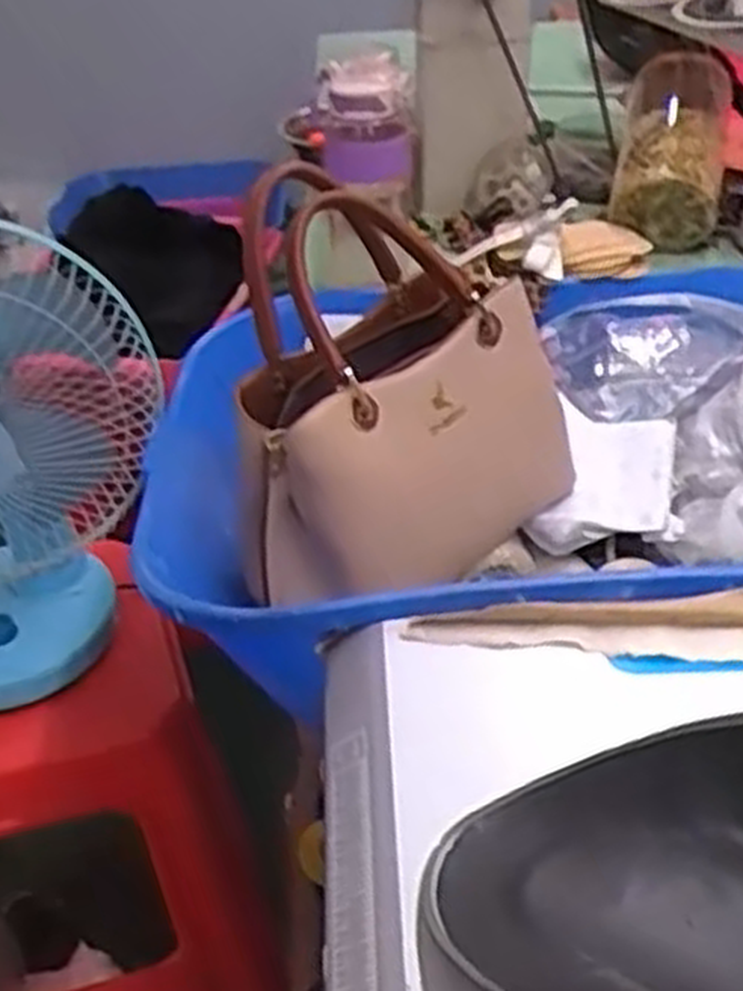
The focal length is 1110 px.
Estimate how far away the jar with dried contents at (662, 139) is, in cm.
107.0
